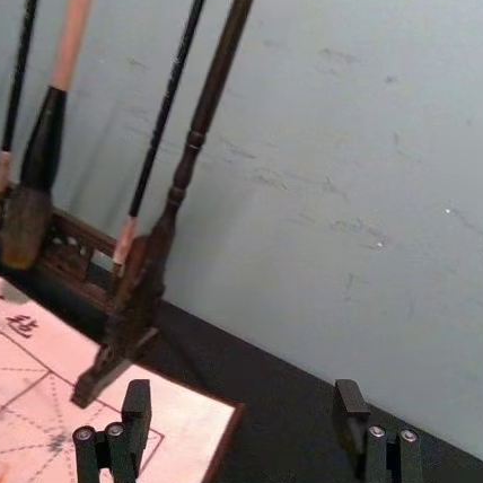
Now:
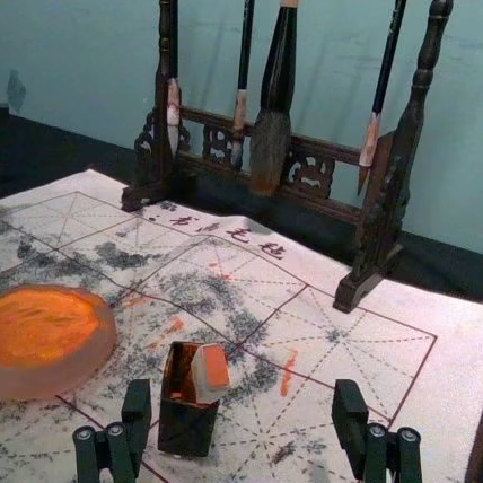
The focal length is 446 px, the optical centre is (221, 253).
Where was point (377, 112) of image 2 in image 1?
[133, 215]
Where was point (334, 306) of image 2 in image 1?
[72, 400]
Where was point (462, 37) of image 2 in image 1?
[233, 144]
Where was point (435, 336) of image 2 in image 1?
[162, 436]
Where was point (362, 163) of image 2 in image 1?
[116, 259]
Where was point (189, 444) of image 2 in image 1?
out of view
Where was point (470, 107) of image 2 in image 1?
[234, 206]
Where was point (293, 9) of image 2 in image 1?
[63, 92]
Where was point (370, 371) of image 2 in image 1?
out of view
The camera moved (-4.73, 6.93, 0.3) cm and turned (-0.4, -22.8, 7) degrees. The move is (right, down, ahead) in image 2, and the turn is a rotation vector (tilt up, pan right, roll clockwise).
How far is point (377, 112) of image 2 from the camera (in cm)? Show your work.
Match in image 1: (133, 215)
Lens distortion: small
Without the rotation = (133, 215) rotated by (0.4, 22.8, -7) degrees = (308, 212)
Parallax in y = 212 - 112 = 100 px
Pixels from centre = 212 - 253 = -41 px
Depth = (focal length × move down - pixels from centre × move ahead) / parallax = (446 × 6.93 - (-41) × 0.3) / 100 = (3090.78 - (-12.3)) / 100 = 3103.08 / 100 = 31.0 cm
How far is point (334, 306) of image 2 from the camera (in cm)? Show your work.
Match in image 1: (72, 400)
Lens distortion: small
Without the rotation = (72, 400) rotated by (0.4, 22.8, -7) degrees = (272, 396)
Parallax in y = 396 - 306 = 90 px
Pixels from centre = 396 - 253 = 143 px
Depth = (focal length × move down - pixels from centre × move ahead) / parallax = (446 × 6.93 - 143 × 0.3) / 90 = (3090.78 - 42.9) / 90 = 3047.88 / 90 = 33.9 cm
